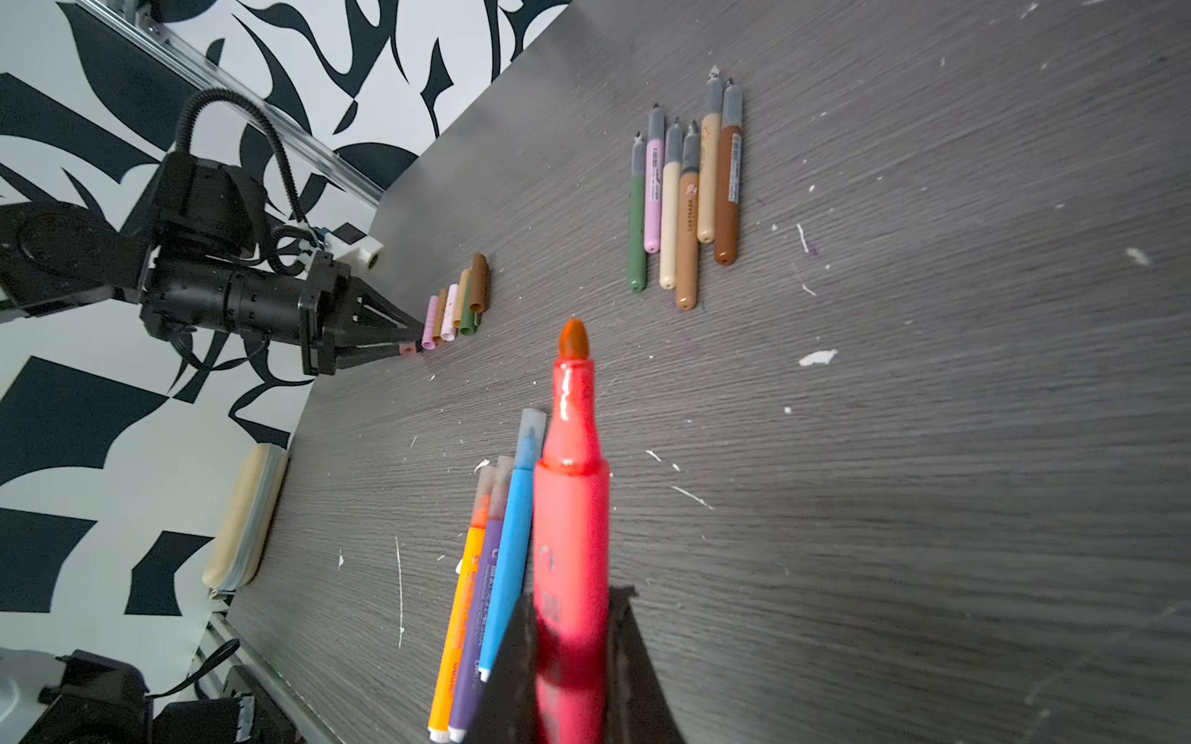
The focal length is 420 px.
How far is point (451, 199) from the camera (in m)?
0.542
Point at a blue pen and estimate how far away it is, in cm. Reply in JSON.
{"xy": [518, 513], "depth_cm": 23.4}
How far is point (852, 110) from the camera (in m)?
0.194
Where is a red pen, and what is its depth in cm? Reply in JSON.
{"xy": [572, 466], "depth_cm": 6.7}
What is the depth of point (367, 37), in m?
0.617
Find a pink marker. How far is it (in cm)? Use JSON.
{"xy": [655, 115], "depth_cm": 28.4}
